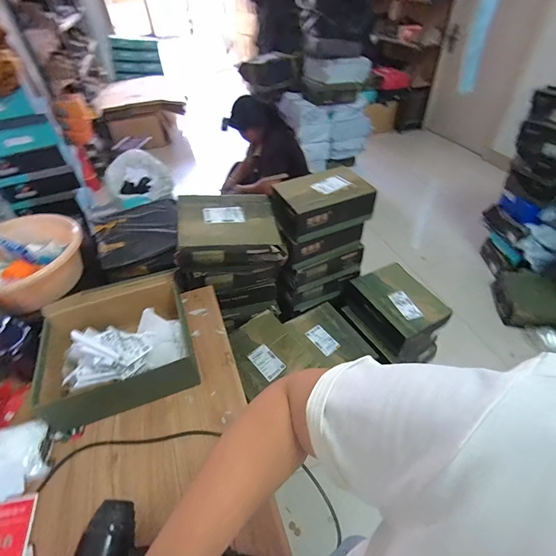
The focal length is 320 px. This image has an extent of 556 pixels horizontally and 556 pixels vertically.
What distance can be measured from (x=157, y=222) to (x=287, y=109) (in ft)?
4.87

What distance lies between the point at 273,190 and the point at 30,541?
1054 mm

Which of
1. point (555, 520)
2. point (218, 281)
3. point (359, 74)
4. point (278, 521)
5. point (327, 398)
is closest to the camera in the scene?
point (555, 520)

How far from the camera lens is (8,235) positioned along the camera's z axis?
1114 mm

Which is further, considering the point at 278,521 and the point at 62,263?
the point at 62,263

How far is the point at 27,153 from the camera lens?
1.53 m

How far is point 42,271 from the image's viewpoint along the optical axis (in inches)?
40.82

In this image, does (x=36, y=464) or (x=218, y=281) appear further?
(x=218, y=281)

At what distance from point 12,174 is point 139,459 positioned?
1594 mm

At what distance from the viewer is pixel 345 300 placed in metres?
1.36

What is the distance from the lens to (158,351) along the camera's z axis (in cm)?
71.1

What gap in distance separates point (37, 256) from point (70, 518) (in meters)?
0.87

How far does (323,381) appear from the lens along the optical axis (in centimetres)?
30.1

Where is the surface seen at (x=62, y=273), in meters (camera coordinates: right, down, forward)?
(-0.736, -0.014, 1.093)

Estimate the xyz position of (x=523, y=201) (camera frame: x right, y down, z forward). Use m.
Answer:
(1.336, -0.415, 1.744)

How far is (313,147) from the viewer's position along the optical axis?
2442mm

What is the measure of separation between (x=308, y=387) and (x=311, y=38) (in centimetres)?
239.2

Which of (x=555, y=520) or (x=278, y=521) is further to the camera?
(x=278, y=521)

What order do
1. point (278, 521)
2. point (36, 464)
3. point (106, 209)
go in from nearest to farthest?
point (278, 521) → point (36, 464) → point (106, 209)

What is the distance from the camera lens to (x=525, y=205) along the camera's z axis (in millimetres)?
1739

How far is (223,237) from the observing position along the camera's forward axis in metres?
1.01

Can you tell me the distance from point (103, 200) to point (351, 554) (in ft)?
6.59

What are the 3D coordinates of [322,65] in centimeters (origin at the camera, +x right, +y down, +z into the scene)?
(28.9, -136.8, 206.0)
